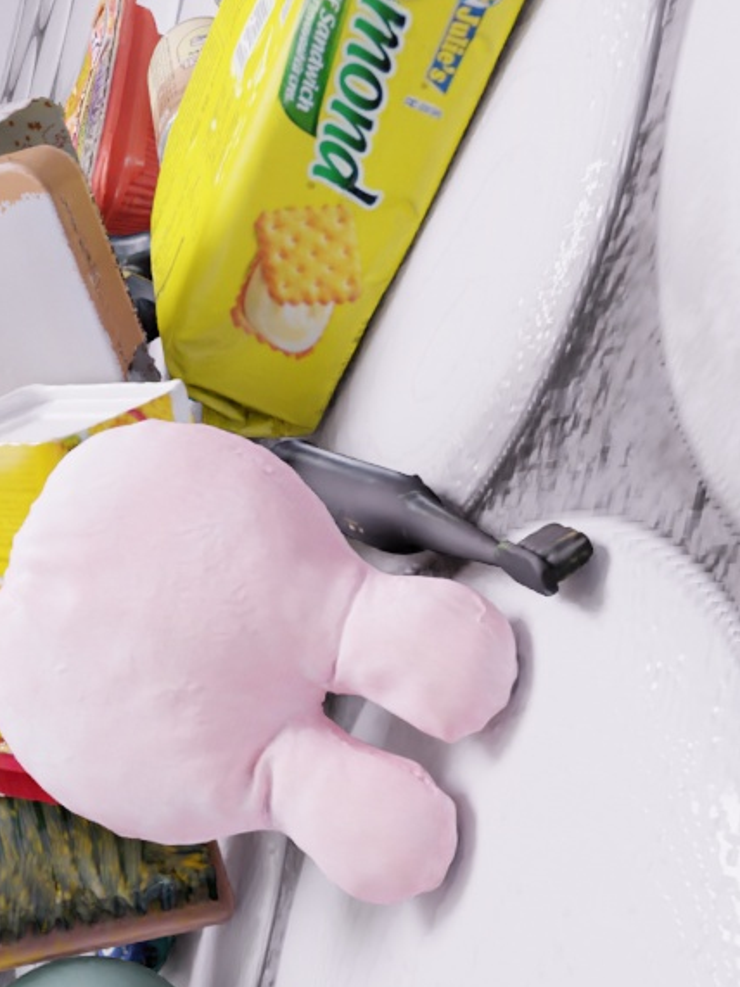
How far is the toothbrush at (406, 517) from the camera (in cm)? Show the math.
Edge pixels: (259, 439), (592, 545)
Physical span across the view ≈ 10.3 cm
Apparent span = √((592 − 259)² + (545 − 439)²) = 349 px
Focal length ≈ 1590 px
Depth = focal length × physical span / apparent span = 1590 × 10.3 / 349 = 46.9 cm
